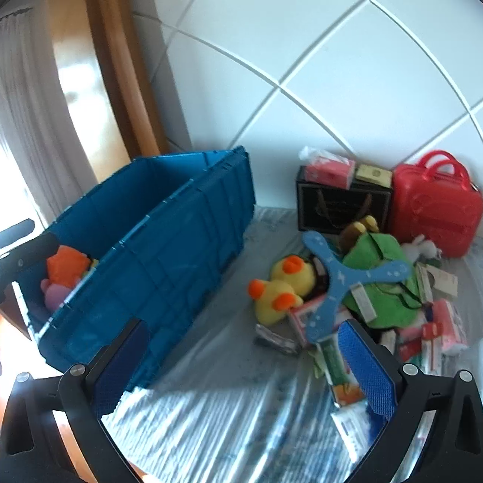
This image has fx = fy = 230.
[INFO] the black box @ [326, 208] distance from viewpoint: 61 cm.
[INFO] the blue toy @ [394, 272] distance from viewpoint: 40 cm.
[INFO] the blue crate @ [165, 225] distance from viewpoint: 34 cm.
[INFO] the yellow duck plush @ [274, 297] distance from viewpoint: 46 cm.
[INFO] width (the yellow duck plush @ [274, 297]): 9 cm.
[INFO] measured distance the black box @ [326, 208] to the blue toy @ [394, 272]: 28 cm.
